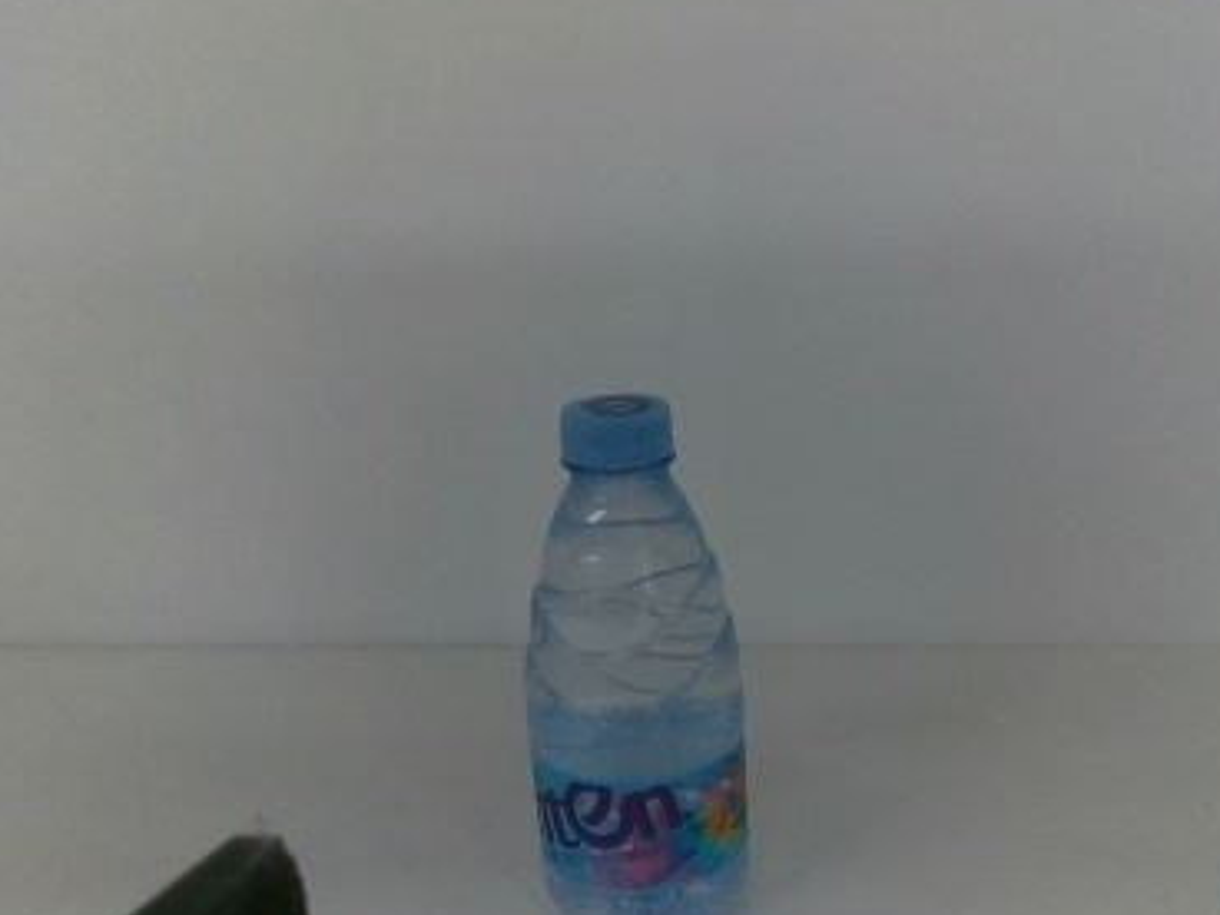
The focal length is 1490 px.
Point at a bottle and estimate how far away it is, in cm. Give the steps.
Position in the image: (631, 654)
Endpoints: (529, 675), (737, 664)
Apparent size = sqrt((737 - 529)^2 + (675 - 664)^2) = 208 px
True size ≈ 6.2 cm
Distance from the camera = focal length * true size / apparent size = 1490 * 6.2 / 208 = 44.4 cm
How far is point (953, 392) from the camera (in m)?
0.605
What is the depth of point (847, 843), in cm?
51.0
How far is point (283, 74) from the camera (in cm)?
58.6
